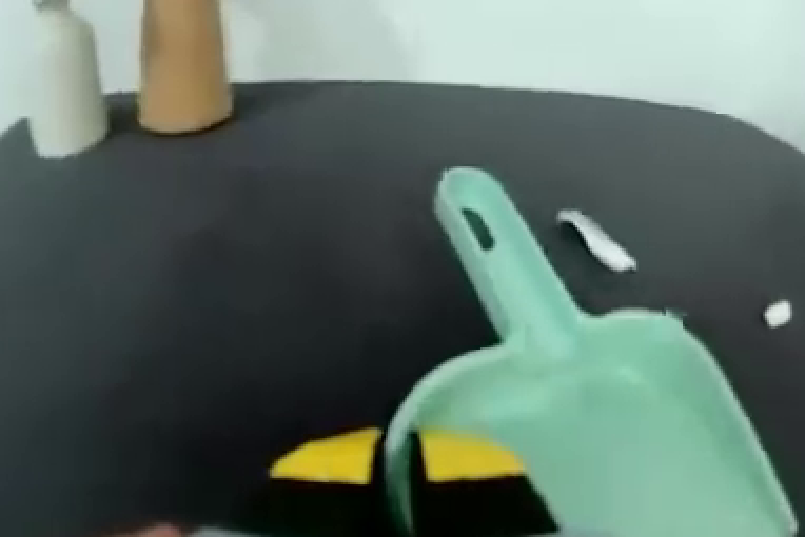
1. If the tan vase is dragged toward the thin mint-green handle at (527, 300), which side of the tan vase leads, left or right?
Right.
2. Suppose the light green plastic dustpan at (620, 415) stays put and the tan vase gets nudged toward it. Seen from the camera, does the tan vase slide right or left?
Right.
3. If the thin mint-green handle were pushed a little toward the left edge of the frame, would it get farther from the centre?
No.
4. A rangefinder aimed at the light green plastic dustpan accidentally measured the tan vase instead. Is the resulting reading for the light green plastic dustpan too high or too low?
Too high.
